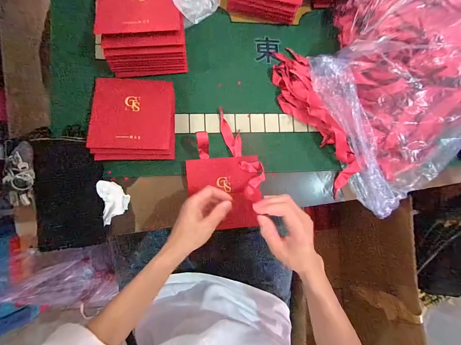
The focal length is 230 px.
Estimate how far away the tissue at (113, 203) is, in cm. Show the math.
Opposite edges: (105, 180), (105, 226)
True span ≈ 8.4 cm
Span in pixels = 226 - 180 = 46 px
Distance from the camera = focal length × true span / span in pixels = 230 × 8.4 / 46 = 42.0 cm
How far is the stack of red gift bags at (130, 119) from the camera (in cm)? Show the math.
Opposite edges: (89, 121), (174, 121)
True span ≈ 16.0 cm
Span in pixels = 174 - 89 = 85 px
Distance from the camera = focal length × true span / span in pixels = 230 × 16.0 / 85 = 43.3 cm
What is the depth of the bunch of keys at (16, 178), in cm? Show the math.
Opposite edges: (17, 150), (13, 207)
True span ≈ 10.1 cm
Span in pixels = √((17 - 13)² + (207 - 150)²) = 57 px
Distance from the camera = focal length × true span / span in pixels = 230 × 10.1 / 57 = 40.8 cm
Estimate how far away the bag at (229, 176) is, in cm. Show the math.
Opposite edges: (220, 108), (220, 229)
True span ≈ 22.8 cm
Span in pixels = 229 - 108 = 121 px
Distance from the camera = focal length × true span / span in pixels = 230 × 22.8 / 121 = 43.3 cm
